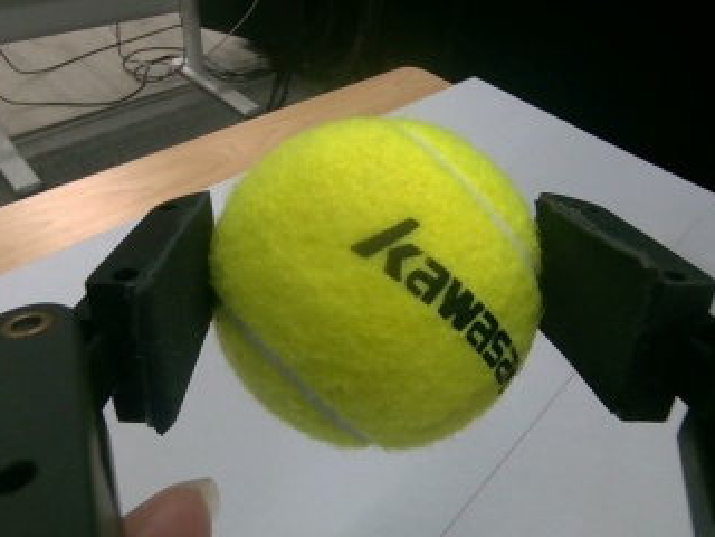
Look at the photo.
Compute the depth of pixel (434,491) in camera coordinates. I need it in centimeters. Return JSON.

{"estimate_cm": 25.0}

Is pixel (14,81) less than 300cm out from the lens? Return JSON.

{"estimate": true}

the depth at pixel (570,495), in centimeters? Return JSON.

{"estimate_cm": 26.0}

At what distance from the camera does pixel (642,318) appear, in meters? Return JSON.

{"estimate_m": 0.075}

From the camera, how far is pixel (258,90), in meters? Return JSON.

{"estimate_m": 1.970}

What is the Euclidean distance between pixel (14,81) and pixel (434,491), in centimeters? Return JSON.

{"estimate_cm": 222.4}

